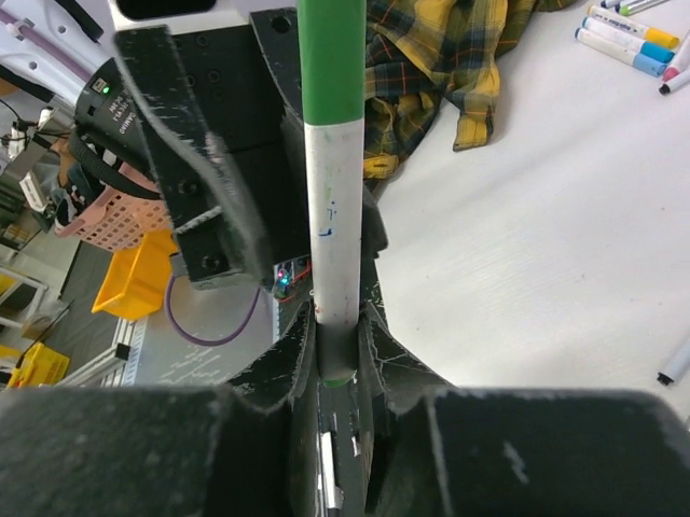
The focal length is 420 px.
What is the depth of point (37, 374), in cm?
290.1
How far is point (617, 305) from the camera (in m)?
0.33
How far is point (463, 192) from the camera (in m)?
0.48
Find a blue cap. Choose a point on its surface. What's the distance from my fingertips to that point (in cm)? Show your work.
Where the fingertips would meet: pixel (339, 307), depth ~ 14.9 cm
Blue cap: pixel (648, 65), depth ~ 39.8 cm
Ahead = object depth - fingertip depth = 39.8 - 14.9 = 24.9 cm
Right of the fingertips ~ 29.2 cm
Down from the fingertips ~ -20.3 cm
Distance = sqrt(ahead**2 + right**2 + down**2) = sqrt(24.9**2 + 29.2**2 + (-20.3)**2) = 43.4 cm
